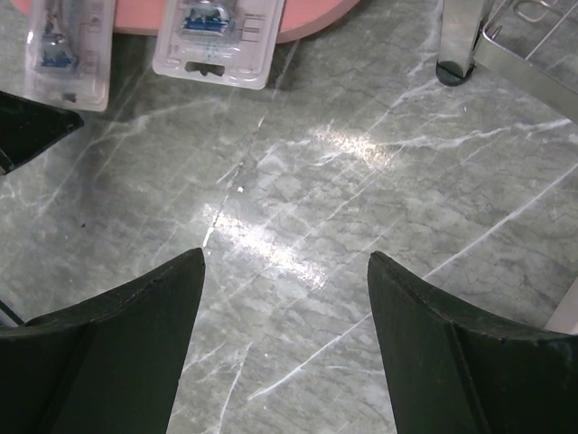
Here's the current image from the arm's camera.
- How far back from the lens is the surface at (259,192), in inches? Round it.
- about 11 in
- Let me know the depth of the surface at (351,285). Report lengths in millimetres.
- about 263 mm
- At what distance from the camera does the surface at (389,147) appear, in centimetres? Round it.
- about 25 cm
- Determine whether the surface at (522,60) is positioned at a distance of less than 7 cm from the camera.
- no
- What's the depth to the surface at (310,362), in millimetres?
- about 275 mm
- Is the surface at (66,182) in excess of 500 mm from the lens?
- no
